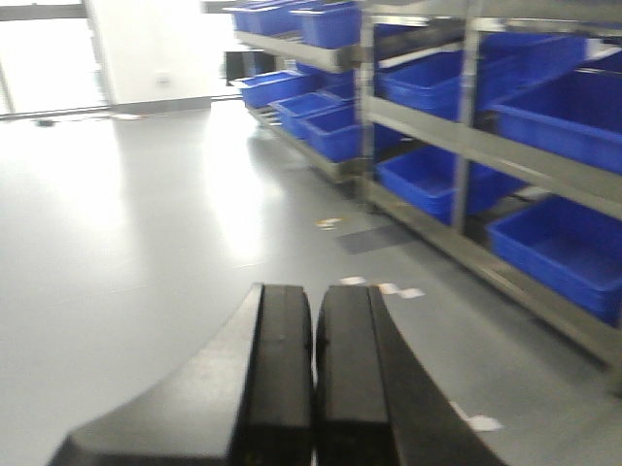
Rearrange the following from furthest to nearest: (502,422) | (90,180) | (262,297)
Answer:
(90,180), (502,422), (262,297)

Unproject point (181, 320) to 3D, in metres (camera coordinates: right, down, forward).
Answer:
(-0.393, 0.363, 1.596)

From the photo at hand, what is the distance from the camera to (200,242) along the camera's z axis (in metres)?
2.071

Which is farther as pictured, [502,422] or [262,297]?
[502,422]

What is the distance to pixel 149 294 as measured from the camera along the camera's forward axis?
5.689 ft

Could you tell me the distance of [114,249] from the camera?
80.14 inches

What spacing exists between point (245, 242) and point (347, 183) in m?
0.794

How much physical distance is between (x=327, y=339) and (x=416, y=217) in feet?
6.353

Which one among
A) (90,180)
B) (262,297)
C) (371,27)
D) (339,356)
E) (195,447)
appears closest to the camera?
(195,447)

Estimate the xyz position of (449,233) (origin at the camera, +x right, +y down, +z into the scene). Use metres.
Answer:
(0.563, 0.082, 1.808)

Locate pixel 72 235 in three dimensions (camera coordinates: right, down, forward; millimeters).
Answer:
(-1016, 107, 2158)

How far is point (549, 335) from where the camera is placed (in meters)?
1.466

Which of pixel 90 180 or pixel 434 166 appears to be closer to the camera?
pixel 434 166

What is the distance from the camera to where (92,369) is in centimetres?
141.0

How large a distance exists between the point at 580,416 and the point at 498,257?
55.1 centimetres

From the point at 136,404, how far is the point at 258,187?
2.527 m

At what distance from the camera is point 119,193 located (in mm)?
2565

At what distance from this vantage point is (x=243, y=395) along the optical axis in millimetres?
76

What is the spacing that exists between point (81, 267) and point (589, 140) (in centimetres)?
178.9

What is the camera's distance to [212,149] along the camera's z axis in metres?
3.224

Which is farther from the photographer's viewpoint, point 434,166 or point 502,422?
point 434,166

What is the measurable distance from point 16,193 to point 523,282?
2498 millimetres

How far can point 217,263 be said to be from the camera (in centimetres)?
191.0
